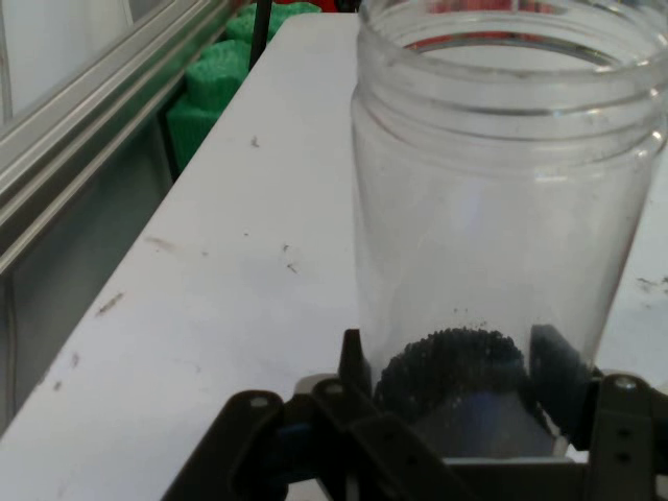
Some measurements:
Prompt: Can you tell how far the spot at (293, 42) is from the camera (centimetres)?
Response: ~65.3 centimetres

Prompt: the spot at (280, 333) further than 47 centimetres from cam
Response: No

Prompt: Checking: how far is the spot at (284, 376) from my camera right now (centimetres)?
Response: ~29.4 centimetres

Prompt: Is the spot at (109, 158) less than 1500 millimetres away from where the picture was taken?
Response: Yes

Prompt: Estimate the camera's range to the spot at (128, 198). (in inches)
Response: ~31.9 inches

